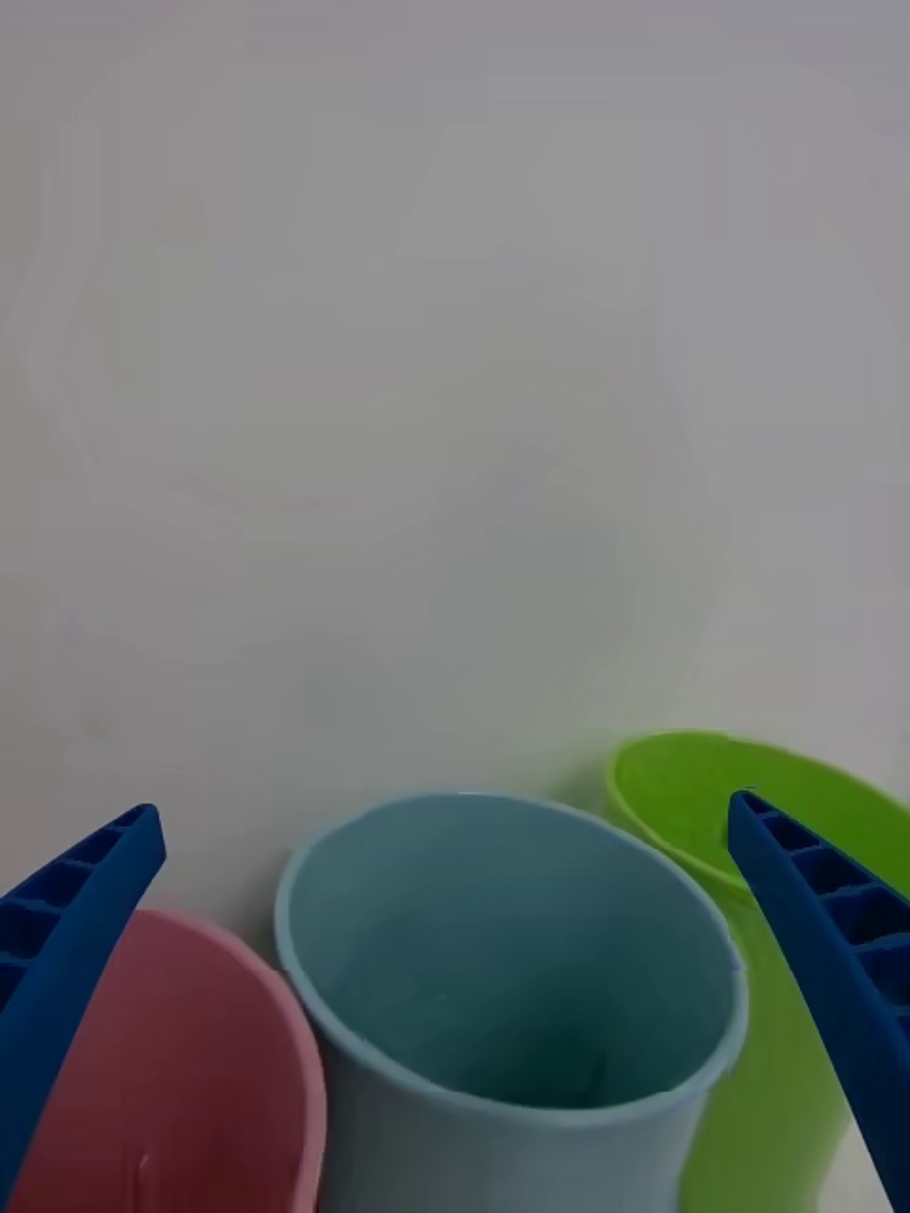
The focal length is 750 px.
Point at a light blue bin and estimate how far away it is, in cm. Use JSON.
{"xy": [512, 984], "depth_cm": 34.3}
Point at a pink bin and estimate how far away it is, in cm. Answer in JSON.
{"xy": [171, 1081], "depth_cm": 24.1}
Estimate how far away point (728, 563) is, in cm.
44.0
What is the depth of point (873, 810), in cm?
39.5
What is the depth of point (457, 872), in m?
0.337
